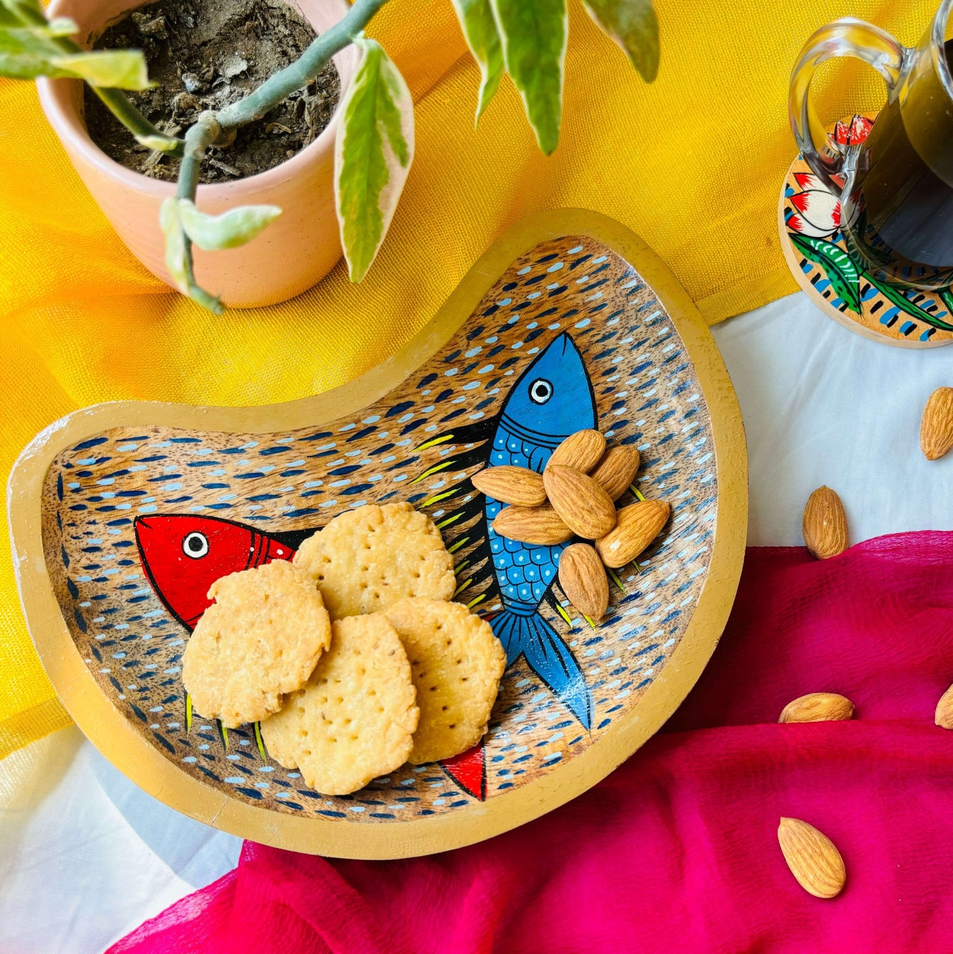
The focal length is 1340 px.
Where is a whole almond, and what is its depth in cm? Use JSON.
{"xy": [812, 858], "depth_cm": 35.4}
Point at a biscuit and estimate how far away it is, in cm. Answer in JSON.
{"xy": [349, 711], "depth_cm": 33.8}
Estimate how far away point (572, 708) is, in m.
0.35
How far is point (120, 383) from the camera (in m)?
0.38
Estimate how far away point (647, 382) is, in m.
0.37
